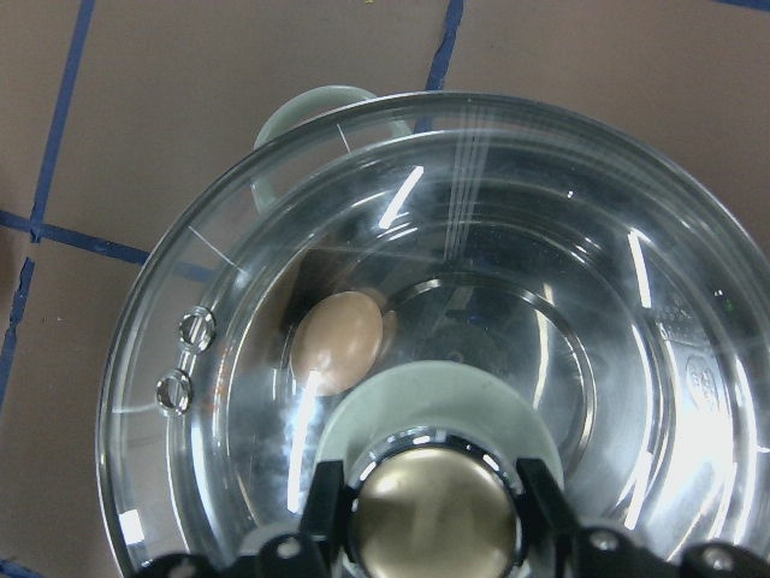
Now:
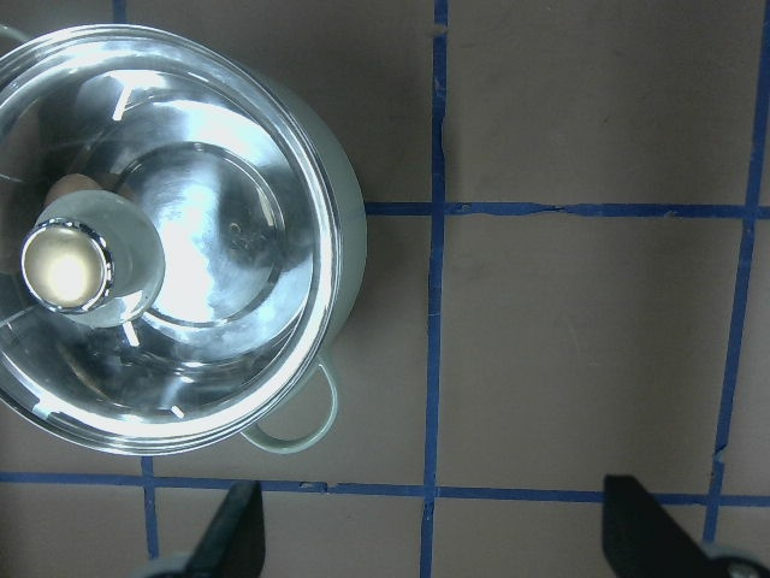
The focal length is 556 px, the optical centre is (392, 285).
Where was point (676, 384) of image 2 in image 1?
out of view
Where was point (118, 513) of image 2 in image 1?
out of view
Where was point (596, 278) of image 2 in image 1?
out of view
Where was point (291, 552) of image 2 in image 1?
out of view
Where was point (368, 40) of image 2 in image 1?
[743, 204]
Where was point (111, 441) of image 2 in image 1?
out of view
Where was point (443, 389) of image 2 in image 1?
out of view
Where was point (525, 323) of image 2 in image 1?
out of view
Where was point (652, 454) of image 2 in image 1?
out of view
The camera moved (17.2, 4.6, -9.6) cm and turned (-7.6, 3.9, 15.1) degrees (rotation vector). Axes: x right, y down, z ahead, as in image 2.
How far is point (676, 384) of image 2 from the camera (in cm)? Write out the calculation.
Match in image 1: out of view, so can't triangulate
Depth ~ 44.5 cm
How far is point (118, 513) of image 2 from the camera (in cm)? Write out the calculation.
Match in image 1: out of view, so can't triangulate
Depth ~ 48.8 cm
